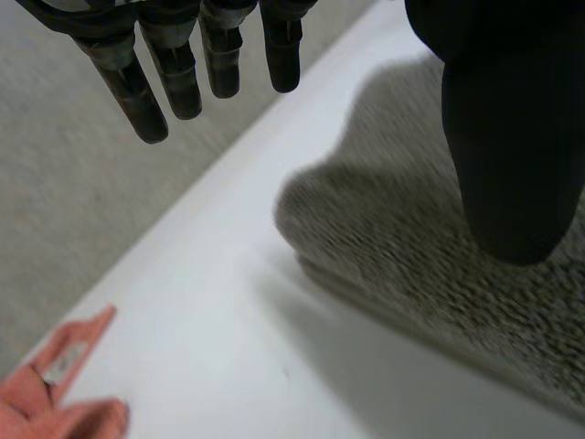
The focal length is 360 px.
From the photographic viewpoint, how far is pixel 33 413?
342 mm

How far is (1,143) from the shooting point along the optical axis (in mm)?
532

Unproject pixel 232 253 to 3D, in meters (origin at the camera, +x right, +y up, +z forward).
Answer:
(-0.060, -0.031, 0.353)

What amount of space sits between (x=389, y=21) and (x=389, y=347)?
0.563 m

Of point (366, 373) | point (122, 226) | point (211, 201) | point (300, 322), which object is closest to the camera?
point (366, 373)

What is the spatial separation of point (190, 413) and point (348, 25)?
0.764 metres

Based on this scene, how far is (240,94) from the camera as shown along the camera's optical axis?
676 mm

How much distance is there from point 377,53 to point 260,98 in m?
0.269

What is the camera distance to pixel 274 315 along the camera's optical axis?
0.249 meters

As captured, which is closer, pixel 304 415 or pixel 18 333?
pixel 304 415

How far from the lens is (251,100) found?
68.9 centimetres

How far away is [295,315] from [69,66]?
21.95 inches

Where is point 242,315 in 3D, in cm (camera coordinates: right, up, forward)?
(-3.9, -7.1, 27.3)

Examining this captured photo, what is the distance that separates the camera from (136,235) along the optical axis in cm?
64.6

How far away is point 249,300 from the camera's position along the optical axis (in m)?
0.281

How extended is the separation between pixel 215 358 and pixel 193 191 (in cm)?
42.6

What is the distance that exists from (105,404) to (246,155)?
15.37 inches

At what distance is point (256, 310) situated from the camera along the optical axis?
26.7cm

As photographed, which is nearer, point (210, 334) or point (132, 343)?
point (210, 334)

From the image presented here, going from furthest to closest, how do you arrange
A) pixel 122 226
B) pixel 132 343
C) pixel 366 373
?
pixel 122 226, pixel 132 343, pixel 366 373

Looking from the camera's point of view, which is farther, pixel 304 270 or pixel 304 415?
pixel 304 270

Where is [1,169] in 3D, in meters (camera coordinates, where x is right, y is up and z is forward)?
(-0.443, 0.080, 0.539)

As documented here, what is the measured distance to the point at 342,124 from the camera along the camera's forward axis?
395 millimetres
